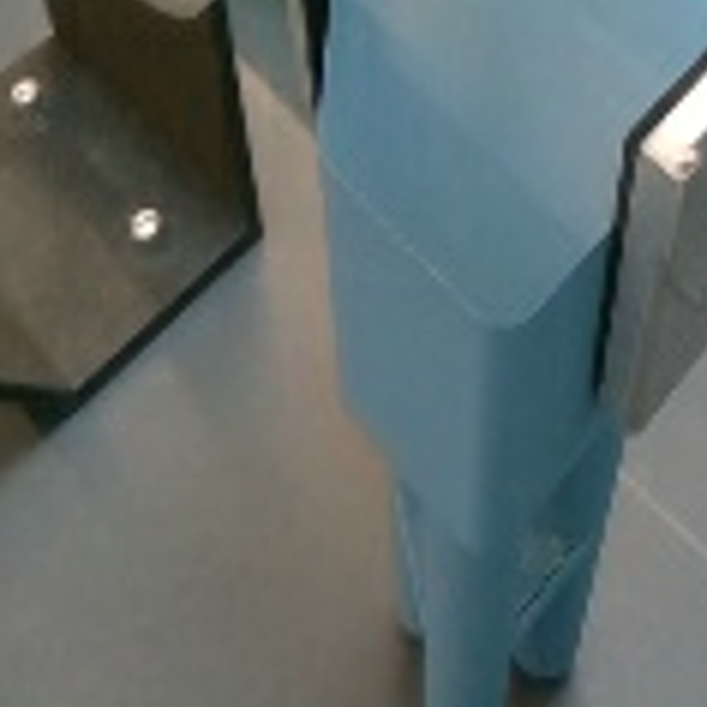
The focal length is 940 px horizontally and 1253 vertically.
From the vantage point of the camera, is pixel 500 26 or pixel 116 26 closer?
pixel 500 26

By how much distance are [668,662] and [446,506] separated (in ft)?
0.42

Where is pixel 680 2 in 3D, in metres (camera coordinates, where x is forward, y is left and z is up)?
(0.133, -0.048, 0.038)

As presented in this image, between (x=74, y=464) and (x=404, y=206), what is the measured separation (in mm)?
196

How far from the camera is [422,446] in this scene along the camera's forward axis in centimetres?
14.5

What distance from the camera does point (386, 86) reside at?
0.13 m

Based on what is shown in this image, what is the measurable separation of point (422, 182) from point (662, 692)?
16.2cm

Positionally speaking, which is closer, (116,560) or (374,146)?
(374,146)

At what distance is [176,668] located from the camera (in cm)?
25.8

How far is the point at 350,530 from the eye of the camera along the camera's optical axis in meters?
0.27

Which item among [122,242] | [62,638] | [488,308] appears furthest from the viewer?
[122,242]

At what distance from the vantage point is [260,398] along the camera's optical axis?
29.9cm

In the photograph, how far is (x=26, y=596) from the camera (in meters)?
0.27

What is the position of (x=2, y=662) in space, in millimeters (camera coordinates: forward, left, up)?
(264, 95, -64)

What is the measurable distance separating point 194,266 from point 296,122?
67 millimetres

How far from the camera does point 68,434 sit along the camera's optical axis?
29.8 centimetres

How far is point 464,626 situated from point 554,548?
1.61 inches

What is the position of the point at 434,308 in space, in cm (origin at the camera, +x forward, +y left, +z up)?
(12.4, -1.1, 0.4)

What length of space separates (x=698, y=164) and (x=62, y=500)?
0.740 ft

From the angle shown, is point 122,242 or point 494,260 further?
point 122,242

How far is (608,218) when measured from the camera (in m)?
0.12

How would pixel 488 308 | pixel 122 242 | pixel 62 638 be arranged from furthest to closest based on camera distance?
1. pixel 122 242
2. pixel 62 638
3. pixel 488 308

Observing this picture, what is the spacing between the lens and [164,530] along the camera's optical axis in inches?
10.98
